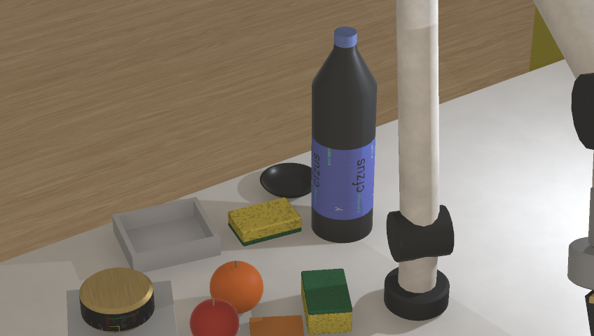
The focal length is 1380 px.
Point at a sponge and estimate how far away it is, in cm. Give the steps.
Position in the image: (264, 221)
Opposite edges: (231, 230), (297, 213)
Size in pixels = sqrt((297 - 231)^2 + (230 - 213)^2) = 68 px
Actual size: about 9.5 cm
Depth = focal length * actual size / size in pixels = 1380 * 9.5 / 68 = 192.8 cm
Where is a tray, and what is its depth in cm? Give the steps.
Position in the image: (166, 235)
Opposite edges: (120, 245), (212, 224)
Size in pixels = sqrt((212 - 120)^2 + (245 - 224)^2) = 94 px
Actual size: about 13.1 cm
Depth = focal length * actual size / size in pixels = 1380 * 13.1 / 94 = 192.3 cm
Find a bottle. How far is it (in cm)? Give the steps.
Position in the image: (343, 143)
Opposite edges: (312, 134), (375, 134)
Size in pixels = 375 - 312 = 63 px
Actual size: about 8.6 cm
Depth = focal length * actual size / size in pixels = 1380 * 8.6 / 63 = 188.4 cm
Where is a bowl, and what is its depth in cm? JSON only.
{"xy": [287, 180], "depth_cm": 207.9}
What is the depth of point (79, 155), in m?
3.730
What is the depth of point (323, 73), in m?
1.836
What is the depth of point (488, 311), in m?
1.822
